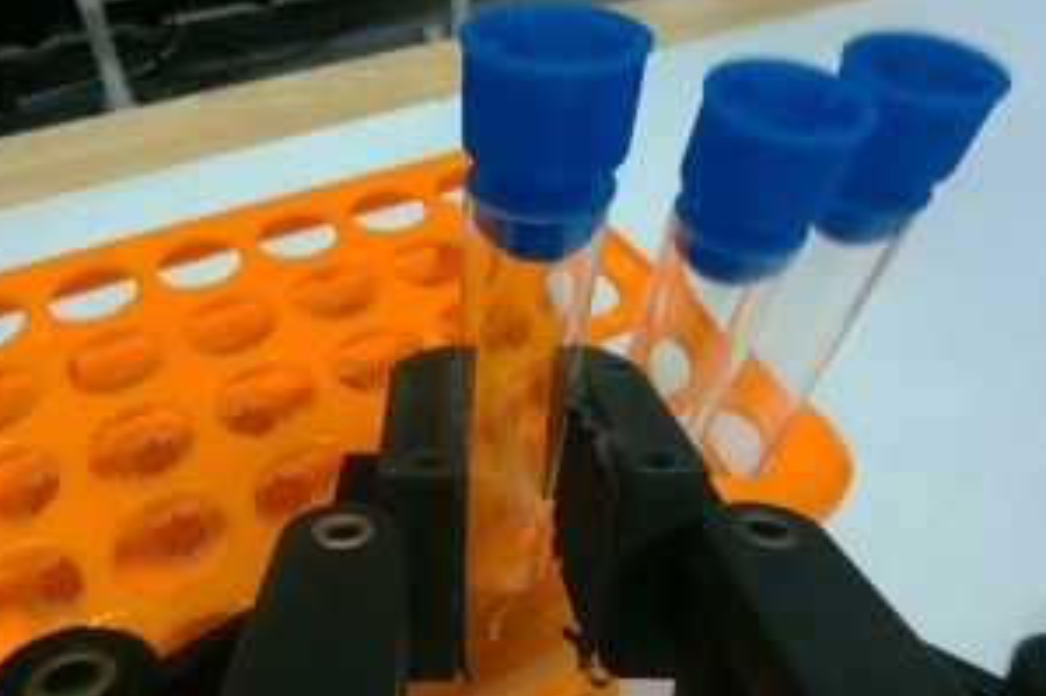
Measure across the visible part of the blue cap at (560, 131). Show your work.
Physical size ≈ 1.4 cm
Edges: (463, 131), (631, 131)
Size in pixels = 631 − 463 = 168 px
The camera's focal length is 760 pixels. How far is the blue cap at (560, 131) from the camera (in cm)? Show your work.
Distance = focal length × physical size ÷ size in pixels = 760 × 1.4 ÷ 168 = 6.3 cm
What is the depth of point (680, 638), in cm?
7.9
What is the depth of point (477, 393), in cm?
8.1
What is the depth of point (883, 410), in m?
0.201
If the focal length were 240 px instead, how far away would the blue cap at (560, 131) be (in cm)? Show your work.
Distance = focal length × physical size ÷ size in pixels = 240 × 1.4 ÷ 168 = 2.0 cm
